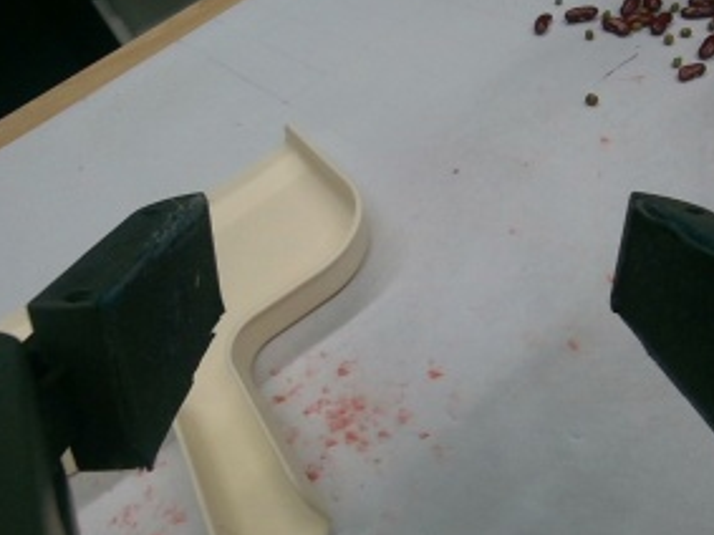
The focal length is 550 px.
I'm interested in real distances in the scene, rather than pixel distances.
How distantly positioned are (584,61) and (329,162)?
0.444 feet

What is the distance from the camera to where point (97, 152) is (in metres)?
0.336

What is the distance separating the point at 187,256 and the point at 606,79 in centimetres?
22.6

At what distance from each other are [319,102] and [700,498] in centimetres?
24.9

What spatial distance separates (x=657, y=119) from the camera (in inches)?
8.70

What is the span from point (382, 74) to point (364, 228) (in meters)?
0.127

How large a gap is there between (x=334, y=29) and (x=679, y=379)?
32.0 cm

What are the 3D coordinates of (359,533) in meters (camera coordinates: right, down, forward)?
(0.001, 0.076, 0.157)

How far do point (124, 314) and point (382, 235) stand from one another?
0.520 ft

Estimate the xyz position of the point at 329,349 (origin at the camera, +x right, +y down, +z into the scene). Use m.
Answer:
(-0.010, 0.030, 0.200)

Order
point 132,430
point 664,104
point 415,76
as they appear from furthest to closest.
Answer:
point 415,76 → point 664,104 → point 132,430

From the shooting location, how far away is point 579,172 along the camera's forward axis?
0.216 m

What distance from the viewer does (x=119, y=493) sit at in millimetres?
188

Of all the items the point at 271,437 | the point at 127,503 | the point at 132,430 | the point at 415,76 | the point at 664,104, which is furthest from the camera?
the point at 415,76

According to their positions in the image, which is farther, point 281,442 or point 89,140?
point 89,140

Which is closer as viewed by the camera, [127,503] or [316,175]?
[127,503]

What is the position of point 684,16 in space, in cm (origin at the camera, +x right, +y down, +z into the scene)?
(15.9, -12.2, 25.4)

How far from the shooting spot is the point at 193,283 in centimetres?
9.6

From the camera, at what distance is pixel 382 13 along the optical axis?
1.131ft

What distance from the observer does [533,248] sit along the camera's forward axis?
0.200 m

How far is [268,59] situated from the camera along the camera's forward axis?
0.349 m

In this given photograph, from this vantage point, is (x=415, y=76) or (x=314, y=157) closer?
(x=314, y=157)

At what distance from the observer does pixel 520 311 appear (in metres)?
0.185
